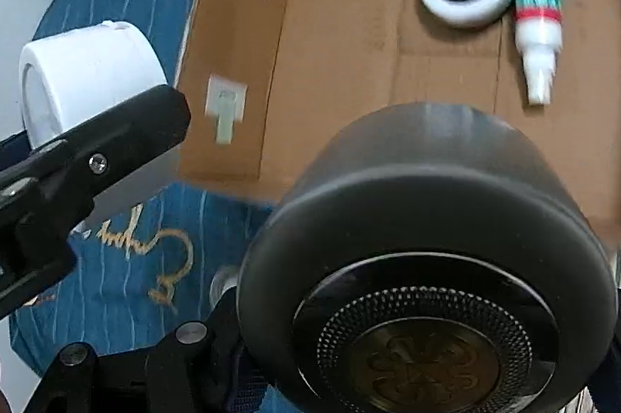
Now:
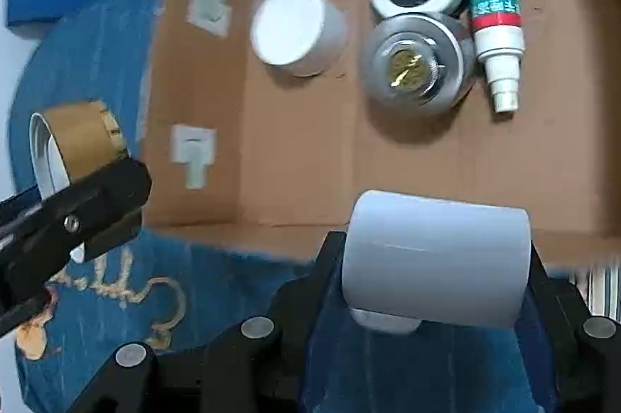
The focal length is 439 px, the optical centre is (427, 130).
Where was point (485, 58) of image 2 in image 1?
[523, 50]
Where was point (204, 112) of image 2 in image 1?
[239, 67]
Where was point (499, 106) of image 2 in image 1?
[532, 97]
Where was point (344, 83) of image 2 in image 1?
[382, 54]
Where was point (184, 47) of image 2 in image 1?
[225, 2]
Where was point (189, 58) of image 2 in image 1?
[229, 14]
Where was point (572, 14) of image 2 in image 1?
[610, 13]
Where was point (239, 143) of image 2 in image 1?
[268, 103]
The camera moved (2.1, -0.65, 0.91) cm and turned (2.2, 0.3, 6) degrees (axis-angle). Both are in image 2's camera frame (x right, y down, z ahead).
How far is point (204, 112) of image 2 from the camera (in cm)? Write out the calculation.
In image 1: (239, 67)
Lens distortion: too large to triangulate
Estimated depth ≈ 31.8 cm
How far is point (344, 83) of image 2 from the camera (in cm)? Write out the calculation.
In image 1: (382, 54)
Lens distortion: small
With the camera's turn undone = (382, 54) rotated by (-2.2, -0.3, -6) degrees = (373, 76)
Disparity in x = 373 - 344 = 29 px
Pixels from centre = 373 - 427 = -54 px
Depth = (focal length * move right - pixels from centre * move ahead) / disparity = (439 * 2.1 - (-54) * 0.91) / 29 = (921.9 - (-49.14)) / 29 = 971.04 / 29 = 33.5 cm
